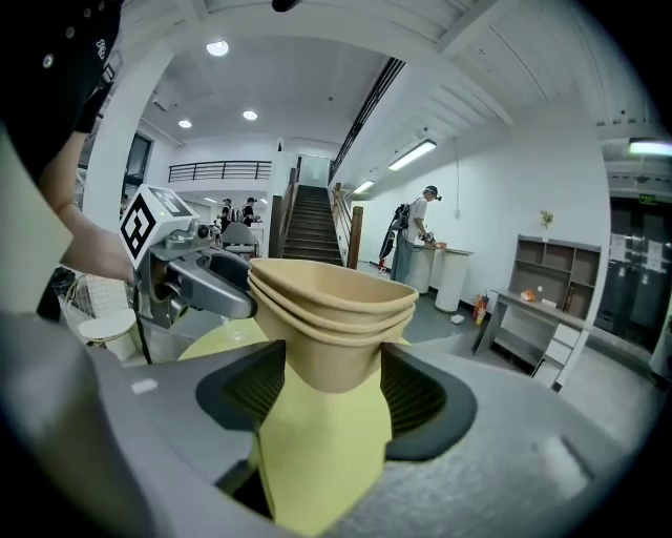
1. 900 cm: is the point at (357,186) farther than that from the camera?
No.
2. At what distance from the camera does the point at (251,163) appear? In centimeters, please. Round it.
474 cm.
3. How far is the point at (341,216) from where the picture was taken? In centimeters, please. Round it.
386 cm.
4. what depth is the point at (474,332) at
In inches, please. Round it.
45 in.
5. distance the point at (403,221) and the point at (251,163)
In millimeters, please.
5715 mm.
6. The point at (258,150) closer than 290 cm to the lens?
No.
